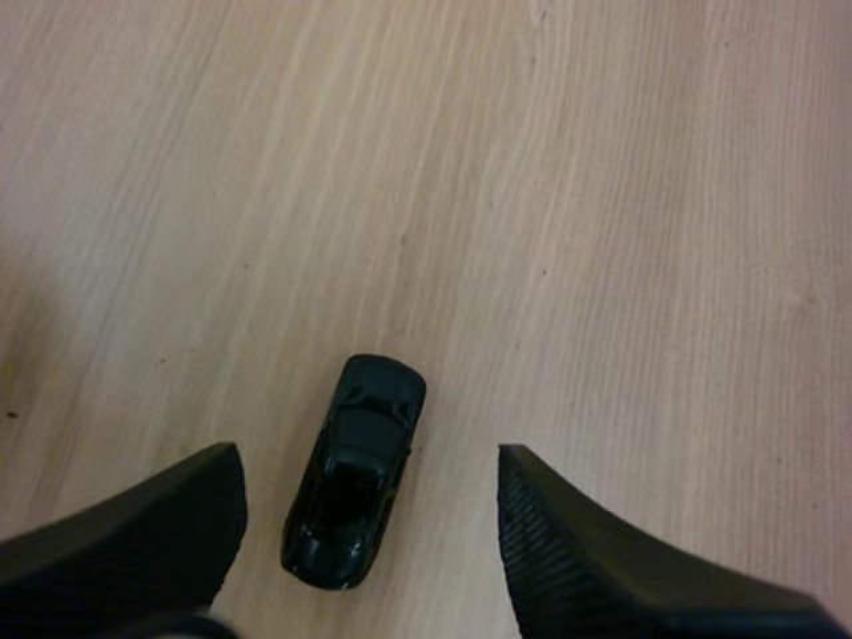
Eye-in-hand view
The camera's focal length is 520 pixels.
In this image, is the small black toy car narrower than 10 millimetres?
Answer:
No
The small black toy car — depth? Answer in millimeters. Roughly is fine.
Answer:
~145 millimetres
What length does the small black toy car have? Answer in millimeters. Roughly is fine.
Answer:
~68 millimetres
